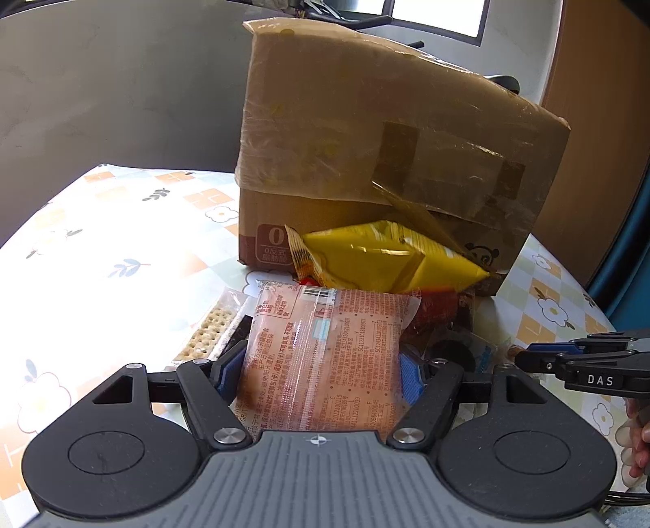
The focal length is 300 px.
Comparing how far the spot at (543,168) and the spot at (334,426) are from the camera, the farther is the spot at (543,168).
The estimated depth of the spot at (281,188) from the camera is 23.9 cm.
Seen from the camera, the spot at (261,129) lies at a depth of 20.9 cm.
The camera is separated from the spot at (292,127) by 20.9 cm.
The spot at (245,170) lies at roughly 23.1 cm from the camera.
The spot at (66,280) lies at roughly 23.0 cm from the camera.
